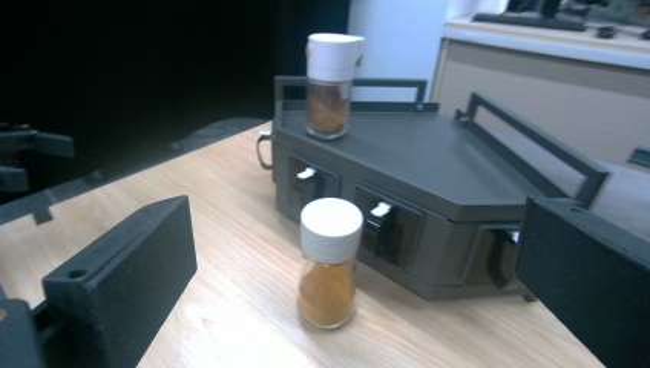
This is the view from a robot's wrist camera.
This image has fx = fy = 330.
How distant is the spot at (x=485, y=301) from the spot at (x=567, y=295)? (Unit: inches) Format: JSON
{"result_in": 16.3}
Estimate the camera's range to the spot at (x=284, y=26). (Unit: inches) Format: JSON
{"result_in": 63.3}
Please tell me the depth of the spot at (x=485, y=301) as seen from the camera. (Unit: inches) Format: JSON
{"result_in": 17.3}
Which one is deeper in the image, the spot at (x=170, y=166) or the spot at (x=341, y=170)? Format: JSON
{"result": "spot at (x=170, y=166)"}
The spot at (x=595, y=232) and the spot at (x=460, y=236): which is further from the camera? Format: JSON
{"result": "spot at (x=460, y=236)"}
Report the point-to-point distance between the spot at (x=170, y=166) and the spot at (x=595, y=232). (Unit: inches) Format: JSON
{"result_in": 29.1}
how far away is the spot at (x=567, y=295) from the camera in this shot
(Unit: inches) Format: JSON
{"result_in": 3.1}
